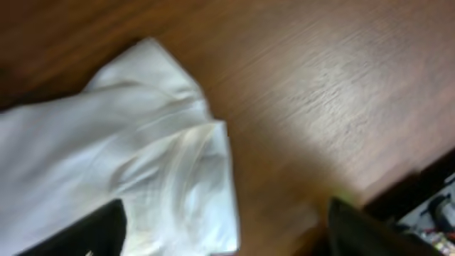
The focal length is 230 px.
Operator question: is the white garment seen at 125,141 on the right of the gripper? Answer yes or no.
No.
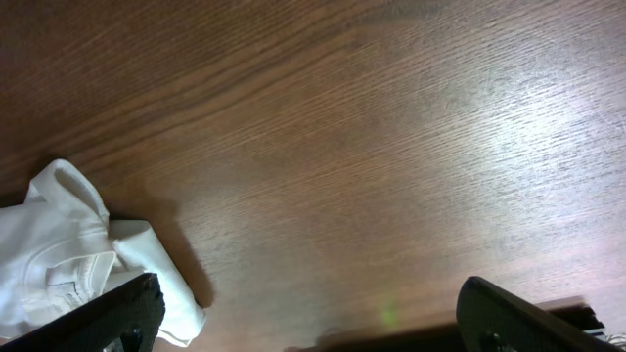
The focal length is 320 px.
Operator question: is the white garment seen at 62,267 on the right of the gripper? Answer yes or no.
No.
